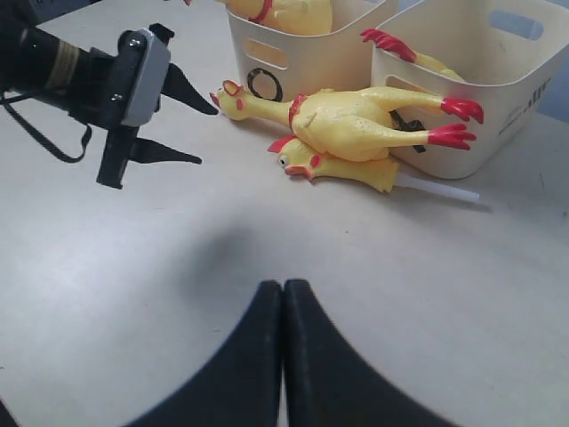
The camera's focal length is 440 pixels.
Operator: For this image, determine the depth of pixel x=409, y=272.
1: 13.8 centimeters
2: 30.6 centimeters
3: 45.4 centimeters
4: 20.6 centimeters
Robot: 3: 45.4 centimeters
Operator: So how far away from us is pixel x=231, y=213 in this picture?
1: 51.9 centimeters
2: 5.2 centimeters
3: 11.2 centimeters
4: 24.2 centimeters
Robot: 1: 51.9 centimeters
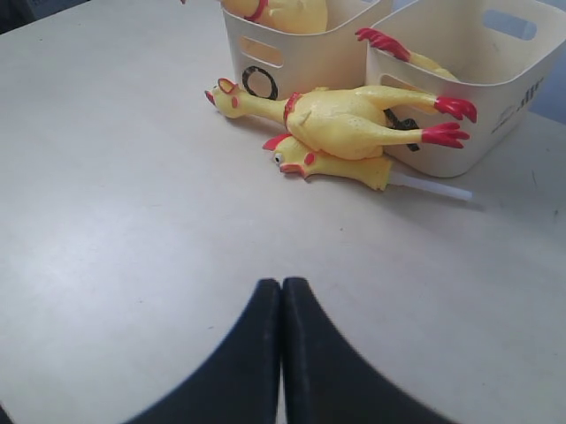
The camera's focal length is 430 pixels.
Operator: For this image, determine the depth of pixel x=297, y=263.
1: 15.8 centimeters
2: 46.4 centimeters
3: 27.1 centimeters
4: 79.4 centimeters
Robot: 2: 46.4 centimeters
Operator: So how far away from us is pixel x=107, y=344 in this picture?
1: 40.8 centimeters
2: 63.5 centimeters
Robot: 1: 40.8 centimeters
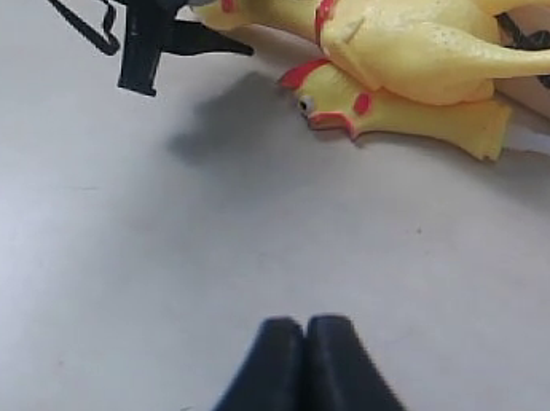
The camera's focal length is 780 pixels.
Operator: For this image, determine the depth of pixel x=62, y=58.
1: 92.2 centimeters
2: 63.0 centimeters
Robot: 2: 63.0 centimeters
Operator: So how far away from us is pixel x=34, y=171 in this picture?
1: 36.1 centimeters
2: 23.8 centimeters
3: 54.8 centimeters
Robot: 3: 54.8 centimeters
